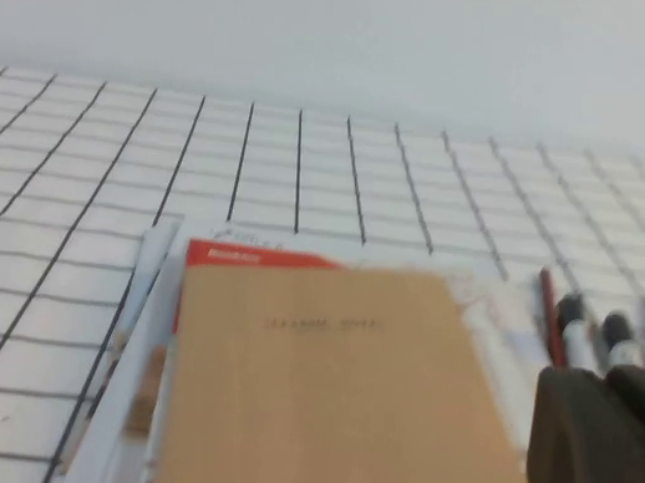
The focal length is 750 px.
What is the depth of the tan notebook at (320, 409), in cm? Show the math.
Actual size ~ 13.8 cm
Edges: (168, 409), (494, 409)
Size in the image = 494 - 168 = 326 px
Distance = focal length * actual size / size in the image = 750 * 13.8 / 326 = 31.7 cm
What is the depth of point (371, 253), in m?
0.510
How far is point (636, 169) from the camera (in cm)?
73.2
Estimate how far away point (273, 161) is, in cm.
62.9
